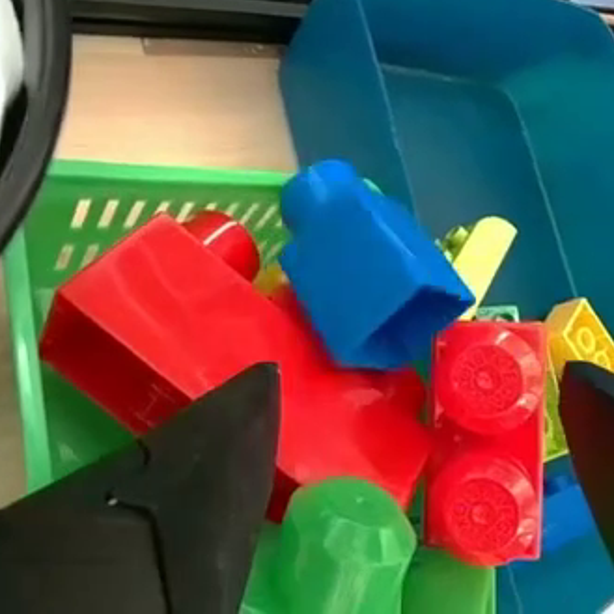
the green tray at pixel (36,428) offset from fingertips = 8.3 cm to the left, 1.8 cm down and 1.3 cm forward
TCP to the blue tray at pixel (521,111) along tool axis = 28.6 cm
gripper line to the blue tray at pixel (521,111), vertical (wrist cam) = 2.9 cm up
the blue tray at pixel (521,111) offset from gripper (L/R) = 7.8 cm to the right
